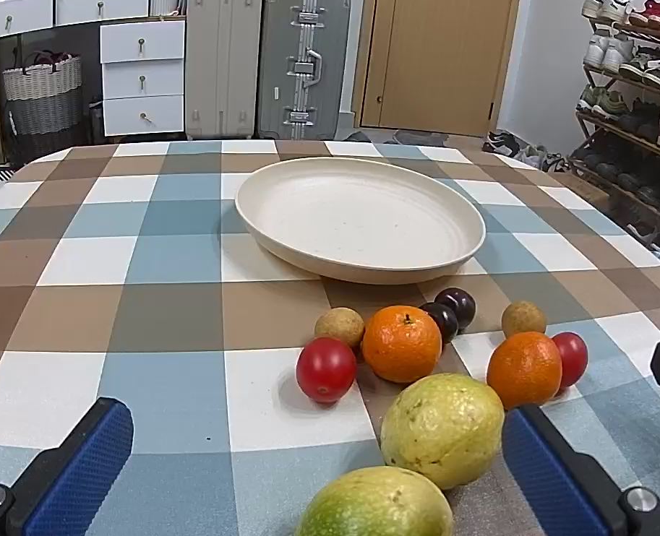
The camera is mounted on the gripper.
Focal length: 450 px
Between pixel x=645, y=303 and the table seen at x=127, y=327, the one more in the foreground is the table seen at x=127, y=327.
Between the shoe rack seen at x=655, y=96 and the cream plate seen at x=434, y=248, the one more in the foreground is the cream plate.
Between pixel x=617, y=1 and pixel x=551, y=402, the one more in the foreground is pixel x=551, y=402.
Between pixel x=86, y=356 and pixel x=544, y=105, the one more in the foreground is pixel x=86, y=356.
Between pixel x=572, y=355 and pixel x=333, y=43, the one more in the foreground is pixel x=572, y=355.
